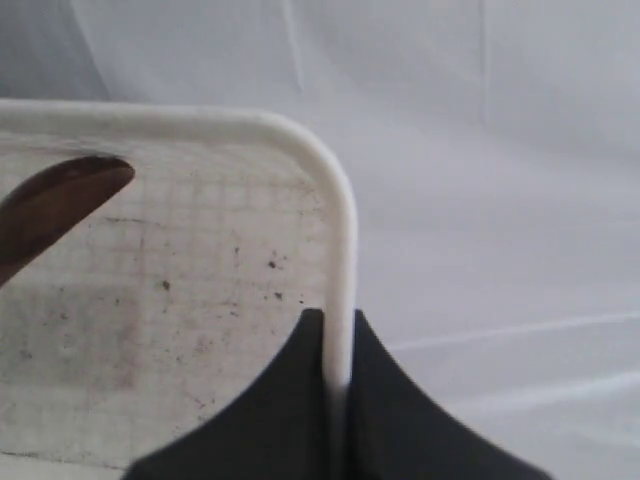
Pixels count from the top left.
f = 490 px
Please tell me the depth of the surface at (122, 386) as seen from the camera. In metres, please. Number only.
0.207

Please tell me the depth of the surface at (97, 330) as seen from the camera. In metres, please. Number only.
0.207

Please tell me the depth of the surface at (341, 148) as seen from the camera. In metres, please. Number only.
0.672

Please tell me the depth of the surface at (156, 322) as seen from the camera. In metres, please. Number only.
0.205

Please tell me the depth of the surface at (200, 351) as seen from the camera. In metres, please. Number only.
0.204

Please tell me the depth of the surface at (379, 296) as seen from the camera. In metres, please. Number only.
0.743

